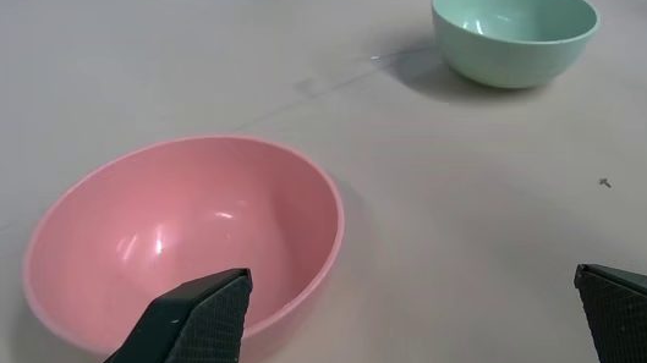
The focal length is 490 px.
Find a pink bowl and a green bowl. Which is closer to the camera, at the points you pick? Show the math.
Pink bowl: at (179, 212), depth ≈ 27.8 cm
Green bowl: at (530, 31), depth ≈ 42.9 cm
Comparison: 27.8 < 42.9
Closer: pink bowl
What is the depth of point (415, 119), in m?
0.38
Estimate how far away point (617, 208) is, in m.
0.30
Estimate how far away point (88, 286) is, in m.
0.23
